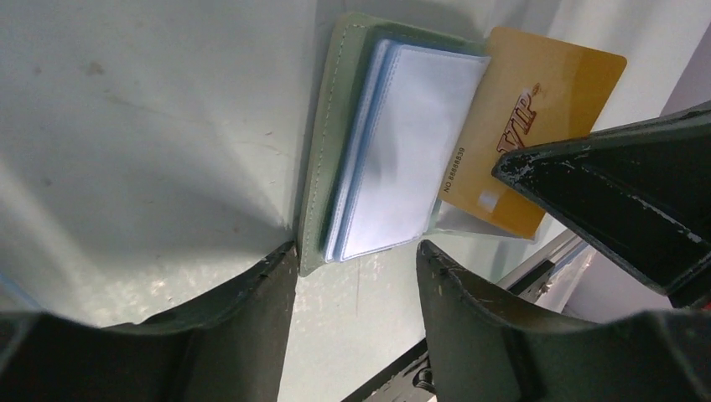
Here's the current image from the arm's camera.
what is distance of the surface at x=225, y=239 to the camera
In mm, please. Format: JSON
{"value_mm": 128}
Say the depth of the surface at x=242, y=172. In mm, please. Format: JSON
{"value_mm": 118}
closest to cam between the surface at x=35, y=135 and the surface at x=264, y=149? Format: JSON
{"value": "surface at x=35, y=135"}
How far from the camera would you say the surface at x=307, y=28 is, in mm? Format: JSON
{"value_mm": 107}
camera to the surface at x=161, y=176 distance pls
In mm, please. Format: JSON
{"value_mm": 103}
